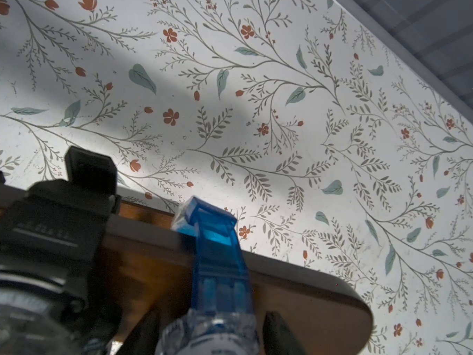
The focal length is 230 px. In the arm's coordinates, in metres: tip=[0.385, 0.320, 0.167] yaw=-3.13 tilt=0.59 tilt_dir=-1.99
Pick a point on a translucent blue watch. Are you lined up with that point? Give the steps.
Translucent blue watch: pixel (206, 352)
Going straight down, the gripper lands at: (215, 325)
Gap right in the picture ~ -0.008 m
Gap up in the picture ~ 0.000 m
Picture right, in the arm's axes = (cos(yaw), sin(yaw)) = (cos(-3.13), sin(-3.13)) = (-1.000, -0.012)
Picture up, in the arm's axes = (-sin(yaw), cos(yaw)) = (0.012, -1.000)
Move = gap right * picture right + gap up * picture up = -0.008 * (-1.000, -0.012) + 0.000 * (0.012, -1.000) = (0.008, 0.000) m
New position = tip + move = (0.385, 0.320) + (0.008, 0.000) = (0.393, 0.320) m
Distance to move = sqrt(0.008**2 + 0.000**2) = 0.008 m
Lined up (within 0.02 m)? 0.008 < 0.02, so yes
